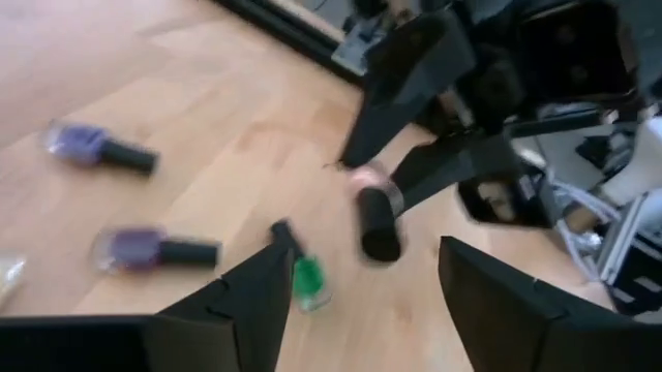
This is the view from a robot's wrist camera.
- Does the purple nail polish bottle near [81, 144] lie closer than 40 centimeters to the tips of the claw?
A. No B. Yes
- B.
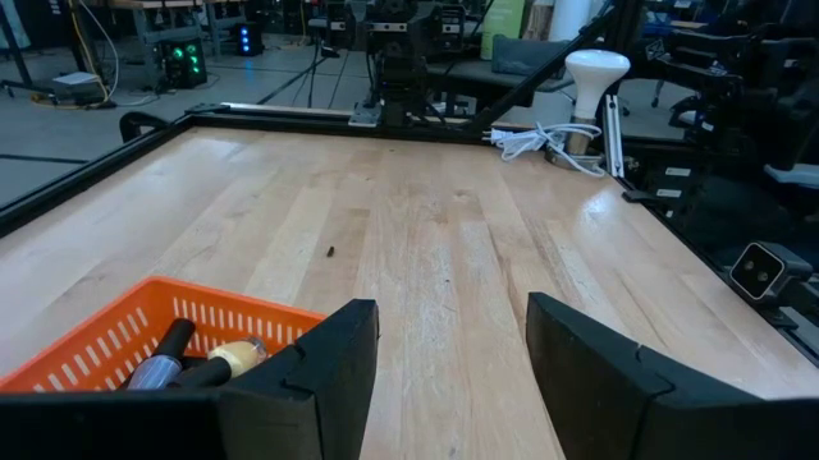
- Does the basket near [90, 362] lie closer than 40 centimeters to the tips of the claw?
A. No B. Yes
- B.
